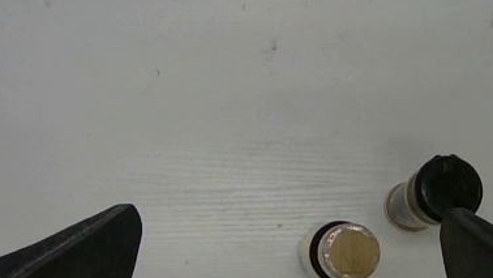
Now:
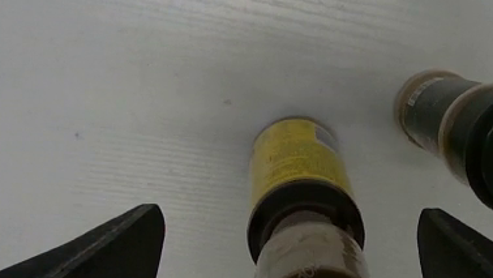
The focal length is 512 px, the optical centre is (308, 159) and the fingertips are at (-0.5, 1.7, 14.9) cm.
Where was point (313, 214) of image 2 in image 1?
[345, 224]
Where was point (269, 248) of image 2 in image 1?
[322, 242]
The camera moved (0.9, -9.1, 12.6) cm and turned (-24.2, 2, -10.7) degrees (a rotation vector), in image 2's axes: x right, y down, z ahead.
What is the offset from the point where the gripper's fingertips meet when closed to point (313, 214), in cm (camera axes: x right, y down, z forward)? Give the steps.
Same point in image 1: (345, 224)
Lens distortion: small
With the camera's turn undone = (345, 224) rotated by (24.2, -2, 10.7) degrees = (336, 9)
Disparity in y = 9 - 214 = -205 px
Pixels from centre = 9 - 159 = -150 px
Depth = (focal length · move down - pixels from centre · move ahead) / disparity = (512 · (-9.1) - (-150) · 12.6) / (-205) = (-4659.2 - (-1890)) / (-205) = -2769.2 / (-205) = 13.5 cm
Right of the camera = (x - centre x) · depth / focal length = (313 - 308) · 13.5 / 512 = 0.1 cm
Down from the camera = (y - centre y) · depth / focal length = (214 - 159) · 13.5 / 512 = 1.5 cm
Offset = (right, down, depth) - fingertips = (0.1, 1.5, 13.5) - (-0.5, 1.7, 14.9) = (0.6, -0.2, -1.4) cm
Would the fingertips close on that exact spot? maybe
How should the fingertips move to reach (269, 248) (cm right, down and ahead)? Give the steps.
Same point in image 1: (322, 242)
Lens distortion: small
With the camera's turn undone = (322, 242) rotated by (24.2, -2, 10.7) degrees = (309, 23)
Disparity in y = 23 - 248 = -225 px
Pixels from centre = 23 - 159 = -136 px
Depth = (focal length · move down - pixels from centre · move ahead) / disparity = (512 · (-9.1) - (-136) · 12.6) / (-225) = (-4659.2 - (-1713.6)) / (-225) = -2945.6 / (-225) = 13.1 cm
Right of the camera = (x - centre x) · depth / focal length = (269 - 308) · 13.1 / 512 = -1.0 cm
Down from the camera = (y - centre y) · depth / focal length = (248 - 159) · 13.1 / 512 = 2.3 cm
Offset = (right, down, depth) - fingertips = (-1.0, 2.3, 13.1) - (-0.5, 1.7, 14.9) = (-0.5, 0.6, -1.8) cm
Would the fingertips close on that exact spot? maybe
